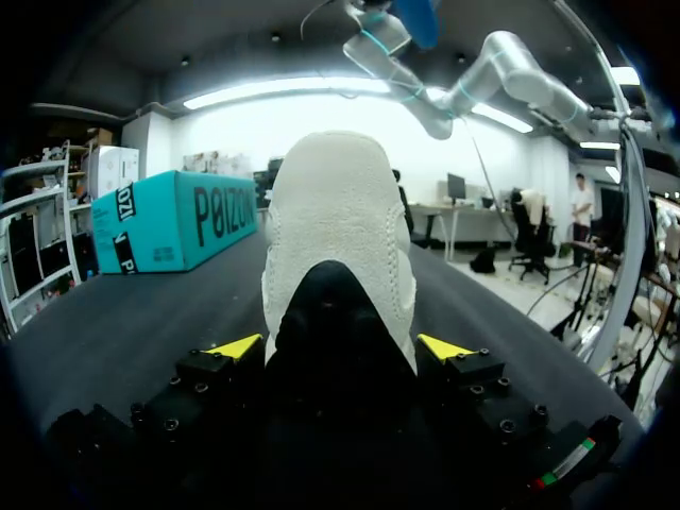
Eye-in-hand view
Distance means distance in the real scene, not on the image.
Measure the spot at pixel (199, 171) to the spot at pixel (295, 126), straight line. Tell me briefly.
Close to 1.67 metres.
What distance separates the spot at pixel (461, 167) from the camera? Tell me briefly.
3.09 metres or so.
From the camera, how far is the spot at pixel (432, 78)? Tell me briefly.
It's 2.19 metres away.
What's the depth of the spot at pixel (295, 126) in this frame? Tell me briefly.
Close to 2.79 metres.
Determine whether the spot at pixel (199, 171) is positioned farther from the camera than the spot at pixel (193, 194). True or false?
True
